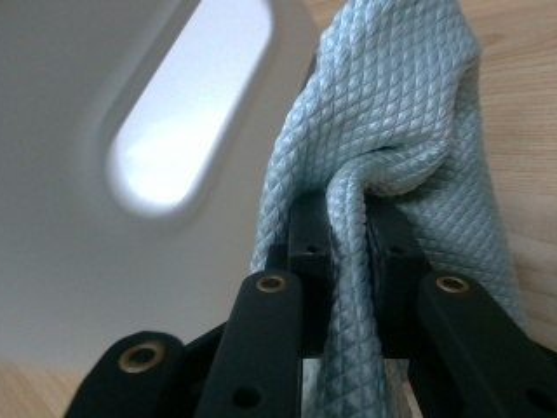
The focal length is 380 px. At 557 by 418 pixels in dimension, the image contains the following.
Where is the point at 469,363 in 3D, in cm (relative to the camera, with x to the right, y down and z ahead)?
(2.7, 2.2, 5.1)

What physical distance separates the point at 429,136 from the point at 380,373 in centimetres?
5.6

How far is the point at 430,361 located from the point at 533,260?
89 millimetres

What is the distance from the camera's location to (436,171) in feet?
0.318

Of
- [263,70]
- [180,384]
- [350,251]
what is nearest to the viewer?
[180,384]

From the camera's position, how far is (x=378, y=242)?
0.079m

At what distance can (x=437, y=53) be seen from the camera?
8.7 cm

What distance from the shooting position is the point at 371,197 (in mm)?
97

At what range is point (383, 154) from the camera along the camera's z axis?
3.66 inches

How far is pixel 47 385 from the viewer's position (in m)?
0.253

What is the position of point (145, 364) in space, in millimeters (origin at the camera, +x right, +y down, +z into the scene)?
(-20, 23, 58)

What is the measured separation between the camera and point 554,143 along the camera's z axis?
0.469 feet

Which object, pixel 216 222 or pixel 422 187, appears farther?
pixel 216 222

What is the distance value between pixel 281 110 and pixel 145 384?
5.54 inches

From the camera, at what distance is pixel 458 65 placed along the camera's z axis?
0.088 meters

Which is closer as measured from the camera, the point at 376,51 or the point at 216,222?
the point at 376,51

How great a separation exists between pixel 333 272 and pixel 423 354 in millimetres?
24

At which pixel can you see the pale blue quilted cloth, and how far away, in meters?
(385, 122), 0.089 meters
